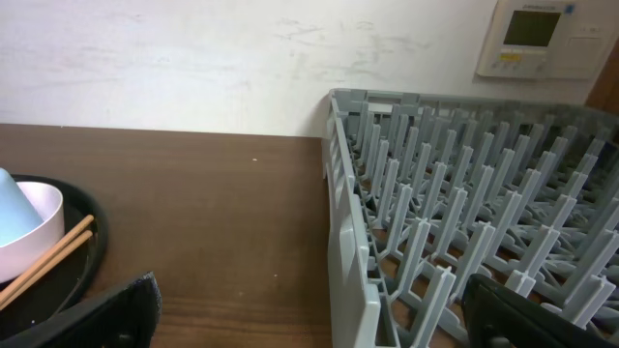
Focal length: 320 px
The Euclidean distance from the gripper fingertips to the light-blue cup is 13.1 in.
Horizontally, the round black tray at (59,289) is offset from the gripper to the left.
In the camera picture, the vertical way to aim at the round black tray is down.
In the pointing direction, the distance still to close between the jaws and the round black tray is 5.5 in.
